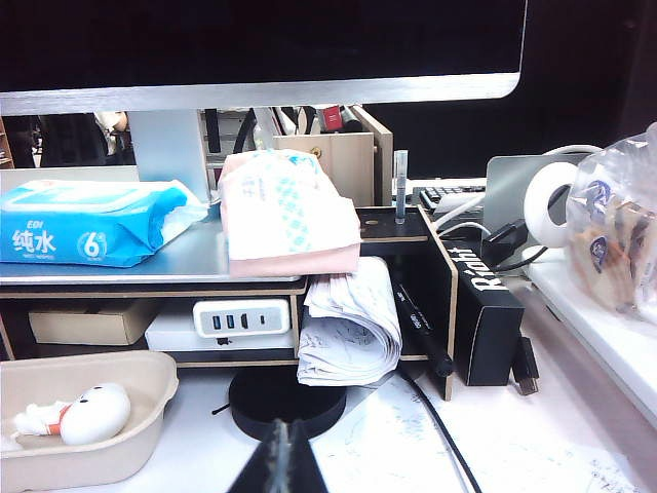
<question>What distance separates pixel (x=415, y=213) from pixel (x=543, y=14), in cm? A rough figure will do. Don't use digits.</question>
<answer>thirty-nine centimetres</answer>
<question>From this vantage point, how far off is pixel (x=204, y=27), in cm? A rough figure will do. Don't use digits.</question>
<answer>thirty-seven centimetres</answer>
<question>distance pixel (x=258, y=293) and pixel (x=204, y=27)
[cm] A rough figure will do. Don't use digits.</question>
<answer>twenty-two centimetres</answer>
